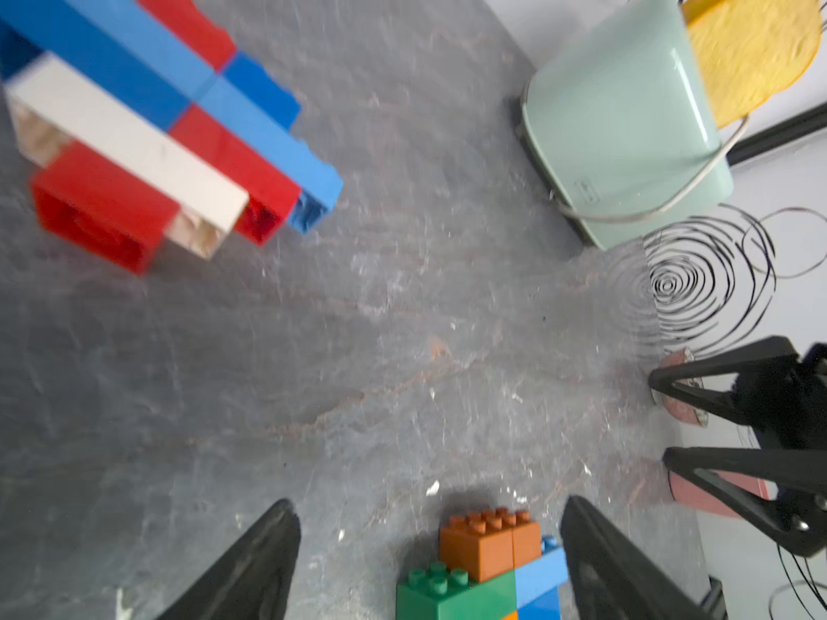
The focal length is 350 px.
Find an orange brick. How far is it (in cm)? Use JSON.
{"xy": [475, 539], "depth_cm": 19.1}
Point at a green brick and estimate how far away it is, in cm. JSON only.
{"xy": [437, 595], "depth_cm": 17.0}
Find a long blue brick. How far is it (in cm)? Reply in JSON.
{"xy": [47, 22], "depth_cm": 10.9}
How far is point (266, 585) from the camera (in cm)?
7.7
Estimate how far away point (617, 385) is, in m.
0.465
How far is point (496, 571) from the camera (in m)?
0.193
